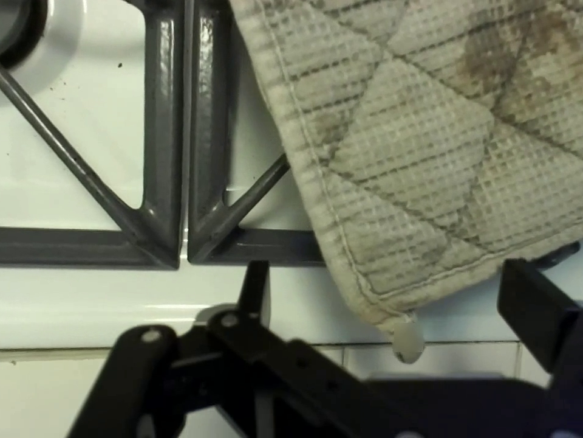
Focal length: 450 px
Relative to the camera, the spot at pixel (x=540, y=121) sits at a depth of 16 cm.
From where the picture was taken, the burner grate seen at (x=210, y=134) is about 23 cm away.
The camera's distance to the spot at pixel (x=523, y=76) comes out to 16 cm.
